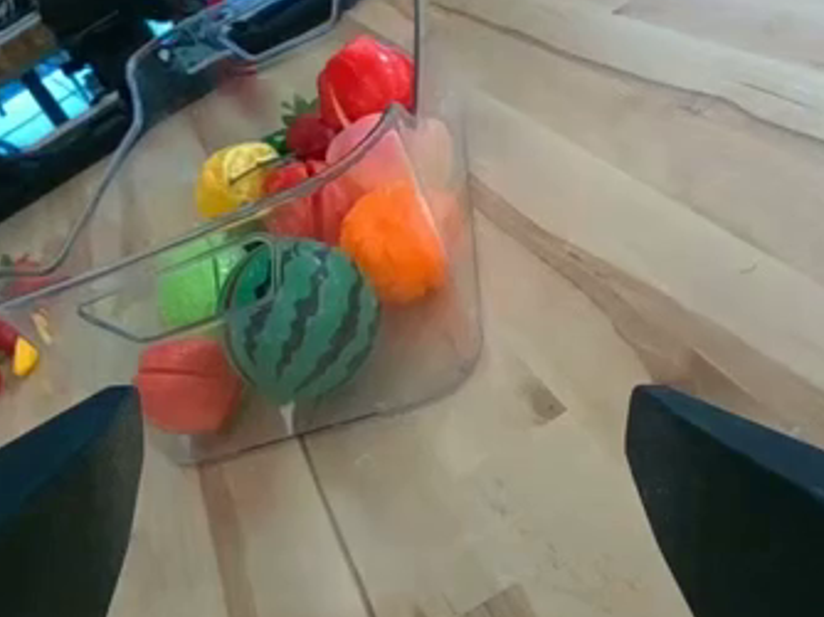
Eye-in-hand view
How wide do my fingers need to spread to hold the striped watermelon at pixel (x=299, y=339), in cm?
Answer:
5.4 cm
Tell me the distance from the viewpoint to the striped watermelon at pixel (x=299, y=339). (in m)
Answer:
0.285 m
